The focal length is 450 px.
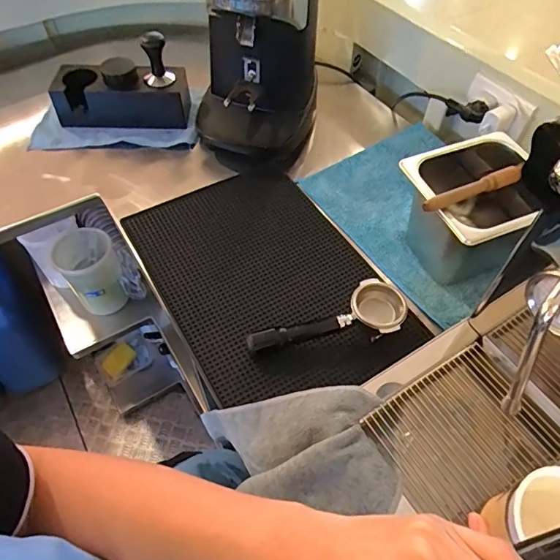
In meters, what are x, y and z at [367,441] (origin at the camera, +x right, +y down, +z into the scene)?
(0.080, 0.147, 0.407)

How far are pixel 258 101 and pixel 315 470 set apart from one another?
23.65 inches

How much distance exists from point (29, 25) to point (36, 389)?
968 mm

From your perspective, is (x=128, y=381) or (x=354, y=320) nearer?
(x=354, y=320)

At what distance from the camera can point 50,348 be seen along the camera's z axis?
130.6 cm

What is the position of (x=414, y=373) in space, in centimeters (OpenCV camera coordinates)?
(13.7, 9.6, 45.8)

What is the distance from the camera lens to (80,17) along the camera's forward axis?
929 mm

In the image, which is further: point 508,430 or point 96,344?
point 96,344

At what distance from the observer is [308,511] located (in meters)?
0.28

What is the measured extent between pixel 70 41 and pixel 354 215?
79.0 cm

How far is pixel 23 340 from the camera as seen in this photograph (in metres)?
1.23

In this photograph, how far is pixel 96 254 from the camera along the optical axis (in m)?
1.02

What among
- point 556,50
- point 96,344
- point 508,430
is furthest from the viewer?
point 96,344

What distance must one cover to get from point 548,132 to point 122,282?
0.95 m

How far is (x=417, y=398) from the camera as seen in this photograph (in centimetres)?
46.1

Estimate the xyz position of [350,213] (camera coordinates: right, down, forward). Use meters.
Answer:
(0.118, -0.111, 0.748)

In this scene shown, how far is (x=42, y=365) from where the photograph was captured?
1.31 m

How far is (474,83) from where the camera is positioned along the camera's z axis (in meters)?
0.75

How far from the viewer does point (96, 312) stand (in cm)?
106.9

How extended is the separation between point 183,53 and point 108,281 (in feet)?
1.81

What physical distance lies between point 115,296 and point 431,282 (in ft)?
2.39

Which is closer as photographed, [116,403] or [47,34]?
[47,34]

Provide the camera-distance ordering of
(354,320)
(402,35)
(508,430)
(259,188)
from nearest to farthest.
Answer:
(508,430)
(354,320)
(259,188)
(402,35)
